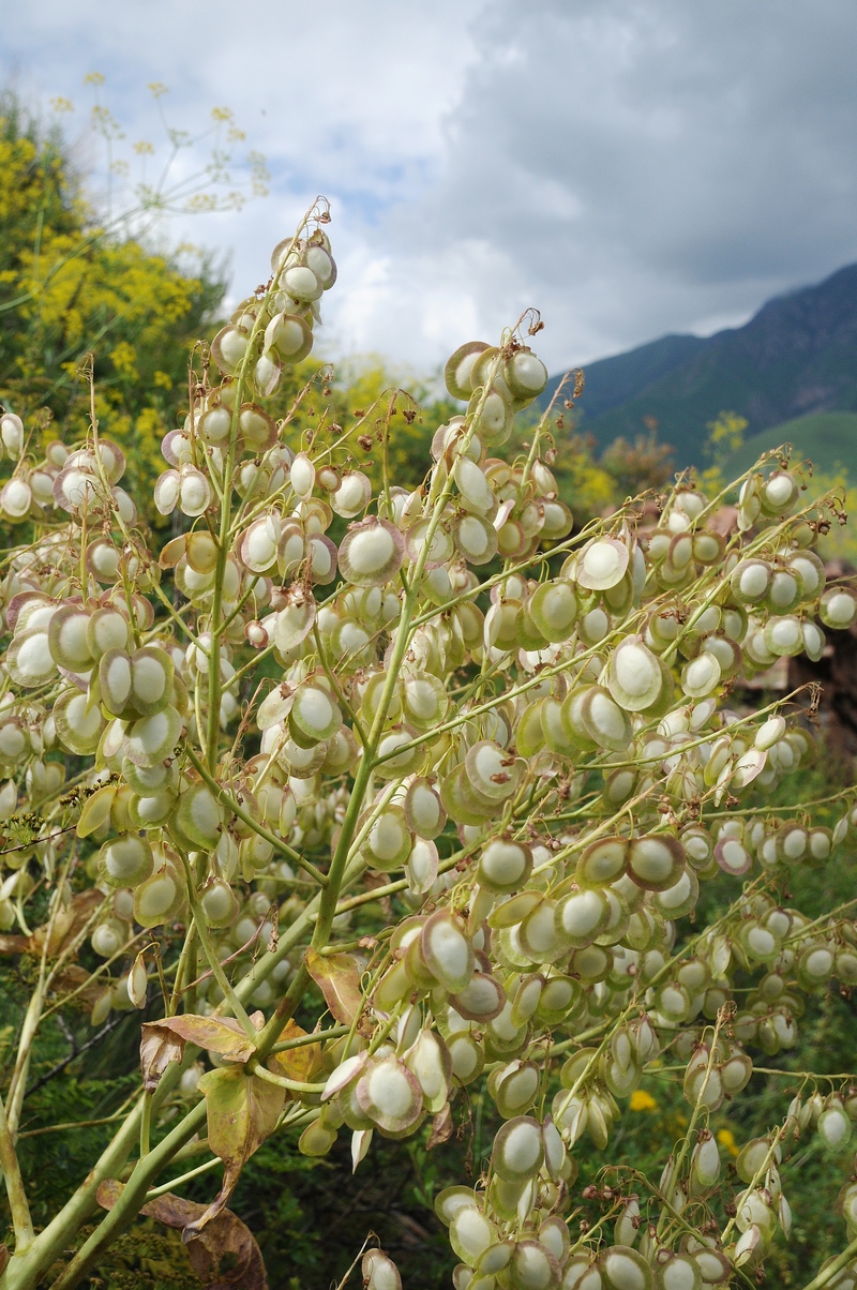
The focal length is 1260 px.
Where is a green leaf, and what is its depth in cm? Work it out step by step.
Pixel: (235, 1127)
Opposite edges: (191, 1240), (250, 1075)
Apparent span = √((250 - 191)² + (1240 - 1075)²) = 175 px
True span ≈ 5.8 cm
Depth = focal length · true span / apparent span = 1260 · 5.8 / 175 = 41.8 cm
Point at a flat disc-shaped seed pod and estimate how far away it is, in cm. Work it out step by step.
Pixel: (390, 1097)
Opposite edges: (376, 1062), (404, 1133)
Apparent span = √((404 - 376)² + (1133 - 1062)²) = 76 px
True span ≈ 2.2 cm
Depth = focal length · true span / apparent span = 1260 · 2.2 / 76 = 36.5 cm
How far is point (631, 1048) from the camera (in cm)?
53.8
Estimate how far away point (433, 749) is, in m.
0.456
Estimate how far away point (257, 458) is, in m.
0.489
